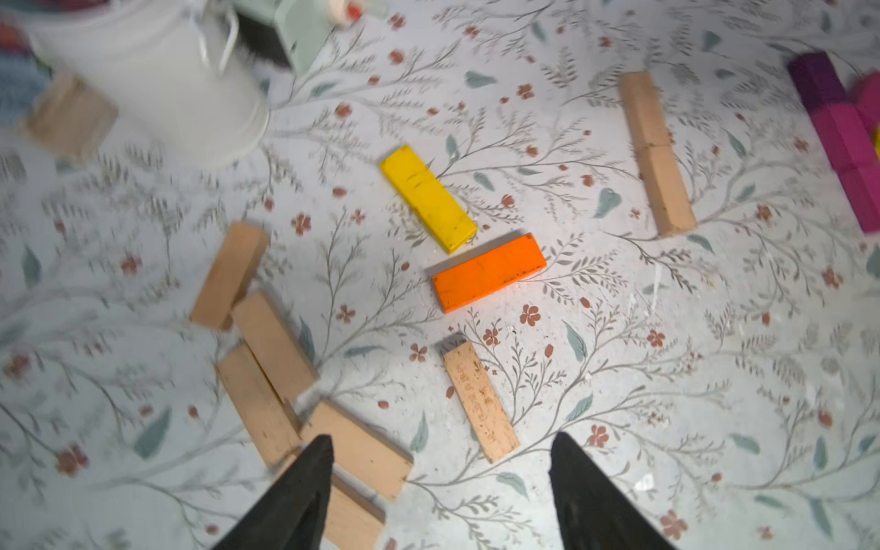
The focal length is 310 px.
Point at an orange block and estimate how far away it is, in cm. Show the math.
Position in the image: (488, 272)
Opposite edges: (438, 295), (540, 250)
Apparent span = sqrt((540 - 438)^2 + (295 - 250)^2) = 111 px
Physical span ≈ 8.7 cm
Distance = focal length * physical span / apparent span = 310 * 8.7 / 111 = 24.3 cm
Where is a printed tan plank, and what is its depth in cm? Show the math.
Position in the image: (481, 399)
Opposite edges: (461, 404), (493, 389)
Apparent span = sqrt((493 - 461)^2 + (404 - 389)^2) = 35 px
Physical span ≈ 2.5 cm
Distance = focal length * physical span / apparent span = 310 * 2.5 / 35 = 22.1 cm
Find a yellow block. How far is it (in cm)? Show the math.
Position in the image: (428, 197)
Opposite edges: (390, 155), (465, 243)
Apparent span = sqrt((465 - 390)^2 + (243 - 155)^2) = 116 px
Physical span ≈ 9.2 cm
Distance = focal length * physical span / apparent span = 310 * 9.2 / 116 = 24.6 cm
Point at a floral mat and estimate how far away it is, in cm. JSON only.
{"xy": [666, 333], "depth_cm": 24.9}
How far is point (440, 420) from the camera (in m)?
0.23
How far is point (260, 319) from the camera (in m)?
0.22
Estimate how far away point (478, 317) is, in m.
0.24
